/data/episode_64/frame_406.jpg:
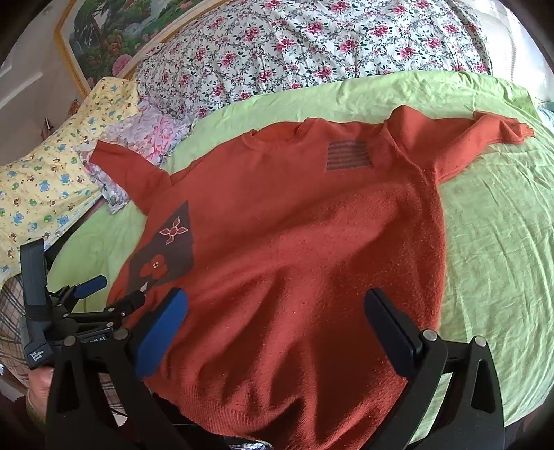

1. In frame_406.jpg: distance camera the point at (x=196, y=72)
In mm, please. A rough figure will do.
510
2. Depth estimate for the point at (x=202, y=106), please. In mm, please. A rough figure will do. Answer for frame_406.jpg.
612
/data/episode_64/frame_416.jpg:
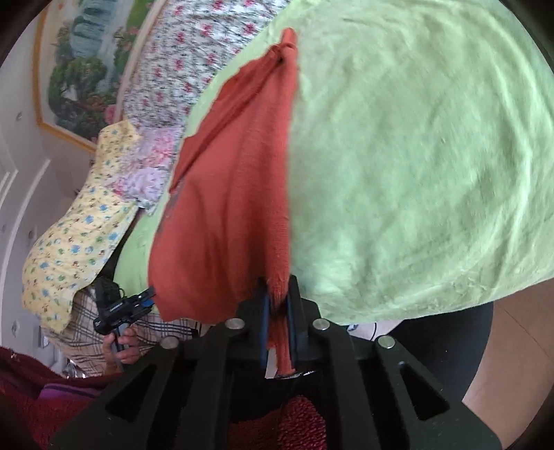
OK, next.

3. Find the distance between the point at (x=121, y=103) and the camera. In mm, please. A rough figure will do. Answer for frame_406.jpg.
563
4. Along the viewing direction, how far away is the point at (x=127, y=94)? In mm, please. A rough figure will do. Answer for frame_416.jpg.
672
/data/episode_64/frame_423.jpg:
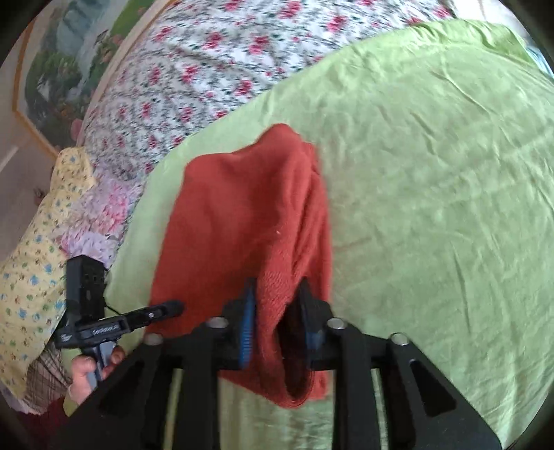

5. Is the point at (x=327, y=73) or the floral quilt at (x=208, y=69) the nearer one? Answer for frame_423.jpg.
point at (x=327, y=73)
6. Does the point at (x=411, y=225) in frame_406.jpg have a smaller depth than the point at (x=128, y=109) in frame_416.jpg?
Yes.
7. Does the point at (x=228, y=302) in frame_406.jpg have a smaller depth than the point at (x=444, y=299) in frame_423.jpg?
No.
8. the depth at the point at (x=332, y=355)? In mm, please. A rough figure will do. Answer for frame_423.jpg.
64
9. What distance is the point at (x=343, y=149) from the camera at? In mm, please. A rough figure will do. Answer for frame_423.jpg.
215
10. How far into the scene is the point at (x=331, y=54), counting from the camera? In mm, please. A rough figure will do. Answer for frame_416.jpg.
99
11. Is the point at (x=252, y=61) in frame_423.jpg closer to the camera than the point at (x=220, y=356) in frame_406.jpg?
No.
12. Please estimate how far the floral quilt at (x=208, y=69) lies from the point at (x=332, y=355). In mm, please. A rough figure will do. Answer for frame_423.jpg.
525
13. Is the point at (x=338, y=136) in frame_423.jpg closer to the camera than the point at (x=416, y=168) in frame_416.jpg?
No.
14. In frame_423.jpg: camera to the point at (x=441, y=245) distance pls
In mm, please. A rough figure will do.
106
